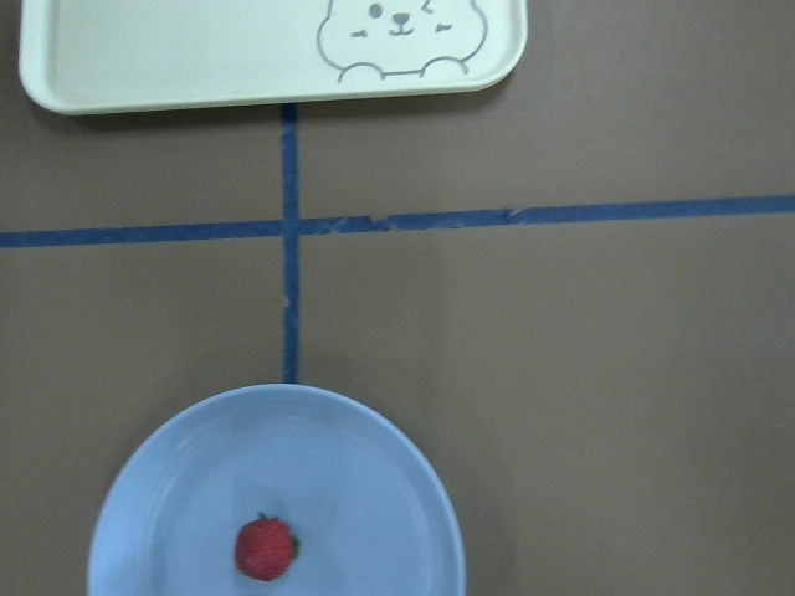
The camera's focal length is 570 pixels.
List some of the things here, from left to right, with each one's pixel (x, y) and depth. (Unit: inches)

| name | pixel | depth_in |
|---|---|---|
| white tray | [77, 56] | 14.1 |
| red strawberry | [266, 548] | 12.3 |
| blue plate | [369, 514] | 12.8 |

